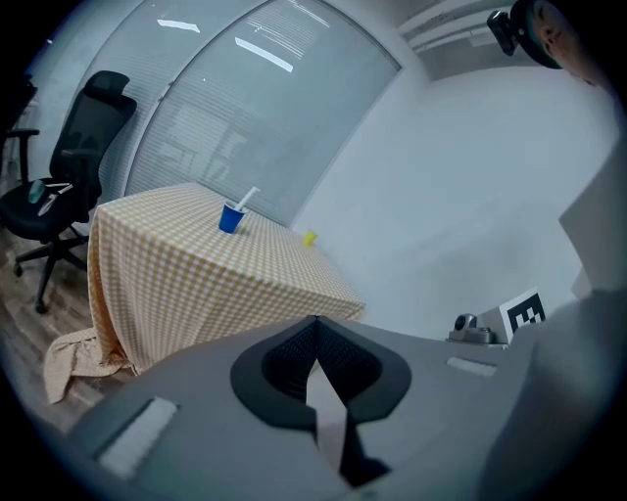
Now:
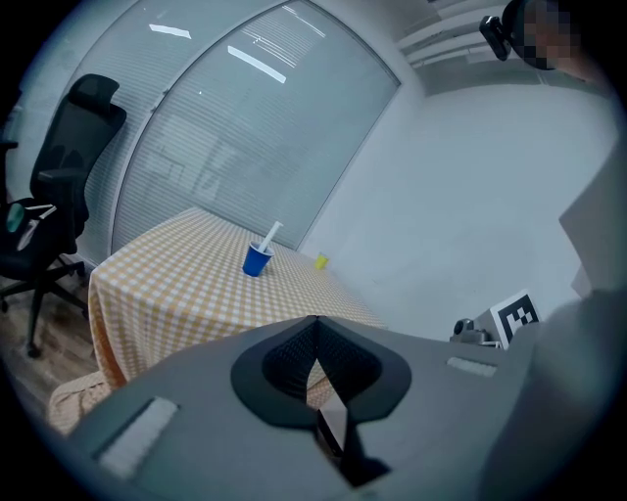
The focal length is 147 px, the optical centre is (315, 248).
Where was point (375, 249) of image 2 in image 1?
[361, 224]
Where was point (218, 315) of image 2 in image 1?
[179, 245]
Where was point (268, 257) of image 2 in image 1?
[242, 215]
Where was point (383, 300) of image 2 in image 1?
[365, 276]
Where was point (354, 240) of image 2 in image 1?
[342, 217]
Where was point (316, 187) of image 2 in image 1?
[309, 166]
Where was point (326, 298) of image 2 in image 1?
[300, 264]
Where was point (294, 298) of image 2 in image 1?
[261, 254]
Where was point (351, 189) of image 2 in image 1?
[344, 168]
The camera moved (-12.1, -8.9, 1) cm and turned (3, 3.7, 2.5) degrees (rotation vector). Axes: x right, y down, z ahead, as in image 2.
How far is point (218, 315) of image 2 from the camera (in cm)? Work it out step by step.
Same point in image 1: (179, 245)
Lens distortion: too large to triangulate
Depth ≈ 19.7 cm
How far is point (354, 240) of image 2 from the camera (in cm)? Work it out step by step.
Same point in image 1: (342, 217)
Lens distortion: small
Corrected for the turn = (342, 217) rotated by (-3, -3.7, -2.5) degrees = (331, 224)
Parallax in x = 331 - 354 = -23 px
Pixels from centre = 331 - 315 = 16 px
Depth = (focal length * move right - pixels from centre * move ahead) / parallax = (147 * (-12.1) - 16 * 1) / (-23) = (-1778.7 - 16) / (-23) = -1794.7 / (-23) = 78.0 cm
